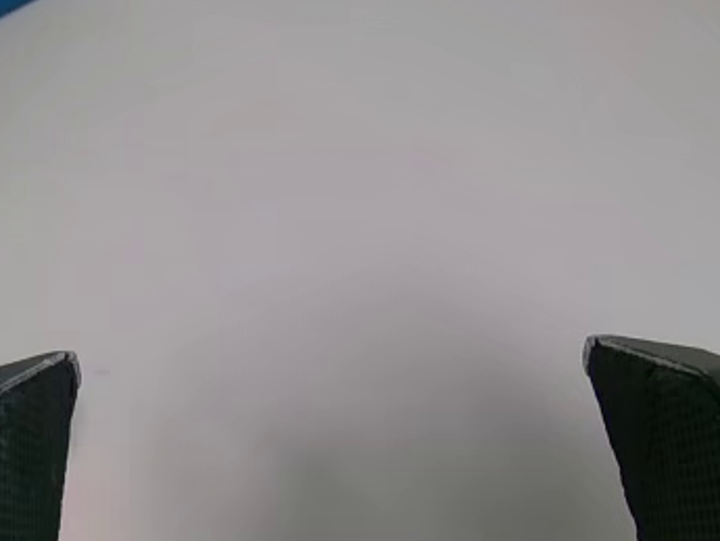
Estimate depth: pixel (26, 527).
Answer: 76 millimetres
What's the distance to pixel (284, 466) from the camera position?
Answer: 169 millimetres
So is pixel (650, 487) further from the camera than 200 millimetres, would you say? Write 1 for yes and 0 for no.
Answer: 0
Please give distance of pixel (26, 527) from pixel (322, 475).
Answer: 96 millimetres
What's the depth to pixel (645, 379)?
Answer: 92 millimetres
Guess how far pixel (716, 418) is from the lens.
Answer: 77 millimetres
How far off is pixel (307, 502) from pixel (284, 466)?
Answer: 10 millimetres
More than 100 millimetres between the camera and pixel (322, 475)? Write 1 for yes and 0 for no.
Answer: 1
